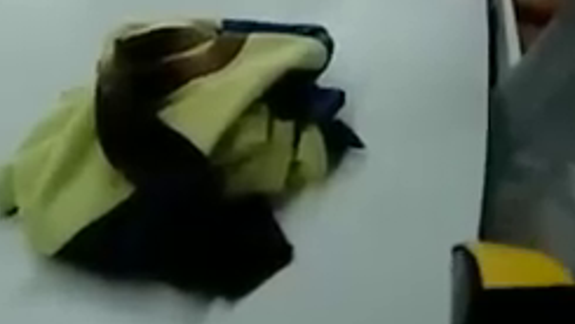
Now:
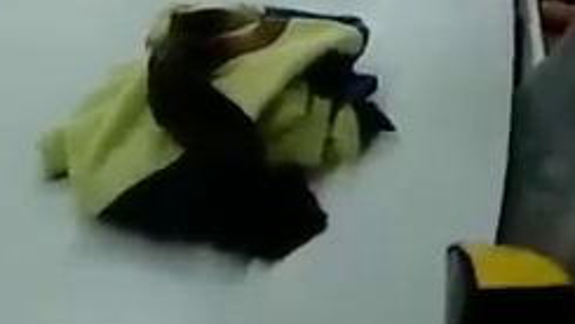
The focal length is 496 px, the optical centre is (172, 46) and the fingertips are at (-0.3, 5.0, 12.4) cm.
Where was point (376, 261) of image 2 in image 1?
[348, 287]
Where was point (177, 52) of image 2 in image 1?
[123, 84]
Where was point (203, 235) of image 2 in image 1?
[160, 276]
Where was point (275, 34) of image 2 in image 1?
[232, 53]
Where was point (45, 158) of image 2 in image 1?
out of view
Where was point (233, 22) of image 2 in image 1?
[186, 41]
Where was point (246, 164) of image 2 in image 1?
[203, 198]
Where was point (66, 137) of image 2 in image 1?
[14, 173]
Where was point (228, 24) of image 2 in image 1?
[181, 44]
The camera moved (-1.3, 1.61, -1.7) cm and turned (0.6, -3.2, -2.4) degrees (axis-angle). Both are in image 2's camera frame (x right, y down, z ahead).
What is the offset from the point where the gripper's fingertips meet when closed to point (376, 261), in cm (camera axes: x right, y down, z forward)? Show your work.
Match in image 1: (348, 287)
Lens distortion: too large to triangulate
Depth by eye ≈ 22.1 cm
Right of the camera ≈ 10.5 cm
Down from the camera ≈ 11.0 cm
From the fingertips = (right, down, depth) - fingertips = (10.5, 11.0, 22.1) - (-0.3, 5.0, 12.4) = (10.8, 6.0, 9.7) cm
Between the fingers? no
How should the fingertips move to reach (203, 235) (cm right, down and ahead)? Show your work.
Match in image 1: (160, 276)
Lens distortion: too large to triangulate
Depth by eye ≈ 24.4 cm
Right of the camera ≈ 1.6 cm
Down from the camera ≈ 9.9 cm
From the fingertips = (right, down, depth) - fingertips = (1.6, 9.9, 24.4) - (-0.3, 5.0, 12.4) = (1.9, 4.9, 12.0) cm
Between the fingers? no
